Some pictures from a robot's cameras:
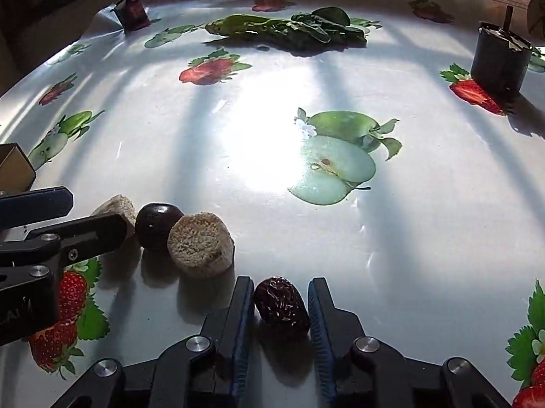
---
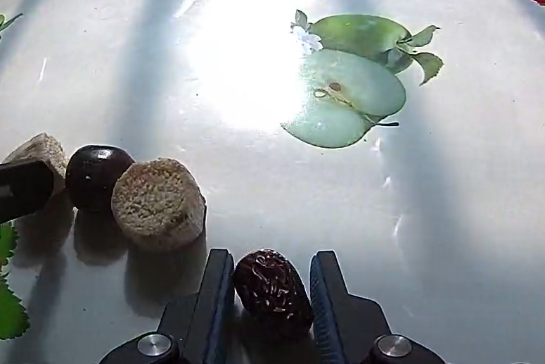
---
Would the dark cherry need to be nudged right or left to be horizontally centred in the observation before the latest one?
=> right
